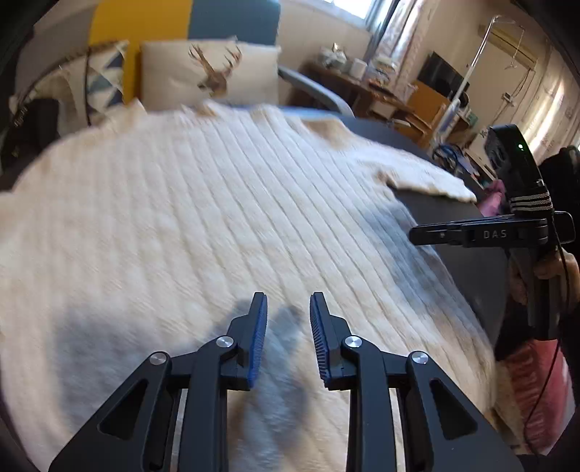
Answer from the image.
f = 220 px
Query: Compute the depth of the wooden desk at 362,84 in camera coordinates.
a: 112.9 in b: 35.4 in c: 19.8 in d: 63.2 in
Result: b
Query: Please report the distance between the lens and the surface at 301,103.
a: 32.8 in b: 48.1 in
Result: b
Query: Estimate the distance that separates the surface at 424,278 and the wooden desk at 362,84.
a: 44.9 in b: 28.1 in
Result: a
Query: Depth of the surface at 315,245 from the viewer?
a: 6.9 in b: 11.1 in
Result: a
Query: If you measured straight from the surface at 461,321 to the surface at 301,103 with a ruler, what would you get?
a: 6.8 in b: 56.1 in c: 13.7 in d: 27.7 in
Result: b
Query: Which is at a greater distance from the camera, the surface at 461,321 or the surface at 244,142?
a: the surface at 244,142 b: the surface at 461,321
Result: a
Query: Please determine how far apart the surface at 471,232 and the surface at 315,245 are.
a: 3.4 in b: 5.8 in
Result: b
Query: Find the real distance, not the image one, between the surface at 117,304 and the surface at 244,142.
a: 5.4 in b: 8.5 in
Result: b
